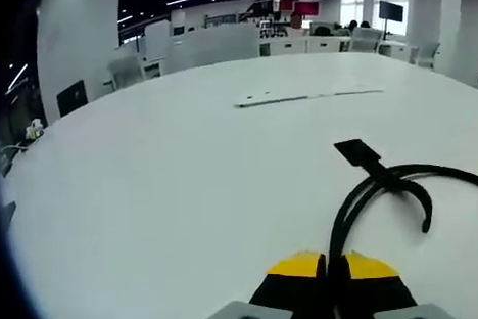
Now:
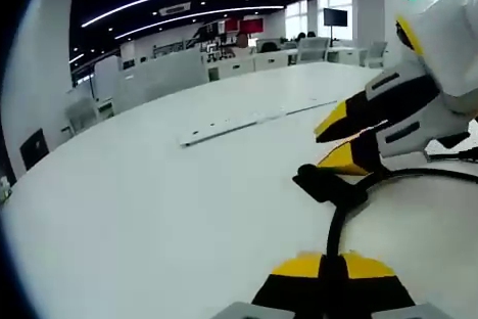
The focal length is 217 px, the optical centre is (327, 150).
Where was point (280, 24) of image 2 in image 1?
[335, 10]
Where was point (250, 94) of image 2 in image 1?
[302, 72]
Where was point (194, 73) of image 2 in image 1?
[245, 46]
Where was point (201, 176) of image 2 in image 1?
[252, 134]
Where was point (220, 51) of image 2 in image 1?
[272, 28]
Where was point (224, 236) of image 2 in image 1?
[268, 184]
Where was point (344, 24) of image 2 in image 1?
[399, 19]
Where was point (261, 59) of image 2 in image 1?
[314, 42]
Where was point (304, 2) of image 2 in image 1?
out of view
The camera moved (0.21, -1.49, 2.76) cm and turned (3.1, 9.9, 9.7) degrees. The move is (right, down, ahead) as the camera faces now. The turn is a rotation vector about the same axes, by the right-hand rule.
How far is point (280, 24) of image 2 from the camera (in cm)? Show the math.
Match in image 1: (335, 10)
Lens distortion: too large to triangulate
Estimated depth ≈ 560.0 cm
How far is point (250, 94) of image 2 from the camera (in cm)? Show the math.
Match in image 1: (302, 72)
Lens distortion: too large to triangulate
Estimated depth ≈ 49.4 cm
